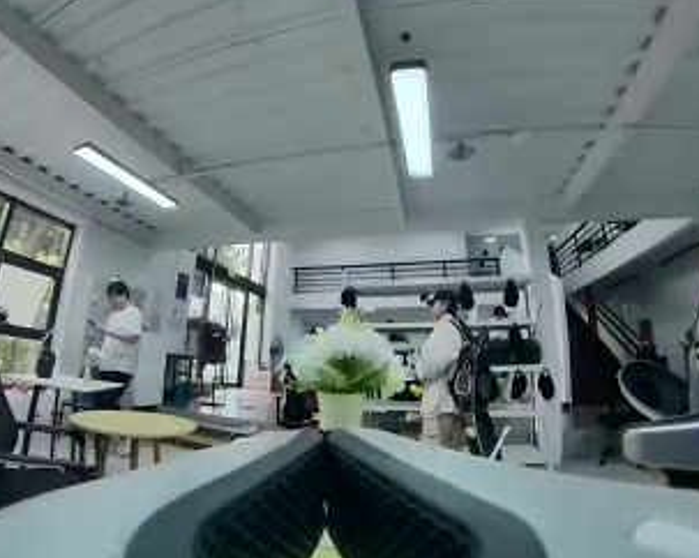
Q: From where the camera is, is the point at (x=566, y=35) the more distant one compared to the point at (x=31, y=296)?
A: Nope
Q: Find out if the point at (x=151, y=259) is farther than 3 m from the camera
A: Yep
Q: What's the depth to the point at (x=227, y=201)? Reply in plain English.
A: Looks like 3.81 m.
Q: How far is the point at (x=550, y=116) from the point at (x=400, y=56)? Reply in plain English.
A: That's roughly 1.38 m.
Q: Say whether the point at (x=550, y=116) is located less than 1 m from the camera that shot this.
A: Nope
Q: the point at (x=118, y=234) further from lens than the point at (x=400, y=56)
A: Yep
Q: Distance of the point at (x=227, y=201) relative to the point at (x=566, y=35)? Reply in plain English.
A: approx 3.55 m
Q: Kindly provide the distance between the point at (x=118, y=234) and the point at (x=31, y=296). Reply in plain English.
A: Around 1.40 m.
